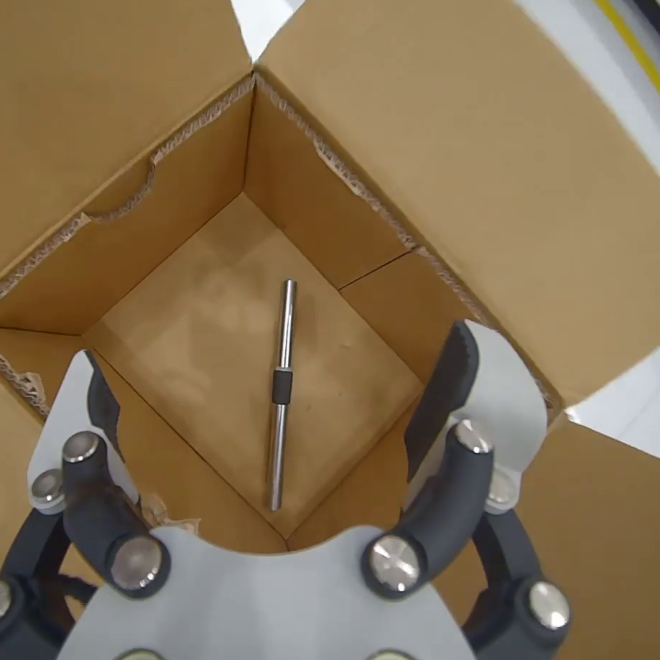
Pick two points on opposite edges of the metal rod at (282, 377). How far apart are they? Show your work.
Physical size ~ 22.4 cm
Edge pixels: (273, 511), (289, 278)
Size in pixels = sqrt((289 - 273)**2 + (511 - 278)**2) = 234 px
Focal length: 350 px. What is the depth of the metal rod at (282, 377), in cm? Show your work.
Depth = focal length * physical size / size in pixels = 350 * 22.4 / 234 = 33.5 cm
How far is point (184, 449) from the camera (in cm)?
31.9
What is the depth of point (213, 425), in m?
0.349
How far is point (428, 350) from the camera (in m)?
0.312
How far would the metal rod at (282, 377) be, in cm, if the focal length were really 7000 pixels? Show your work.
Depth = focal length * physical size / size in pixels = 7000 * 22.4 / 234 = 670.1 cm
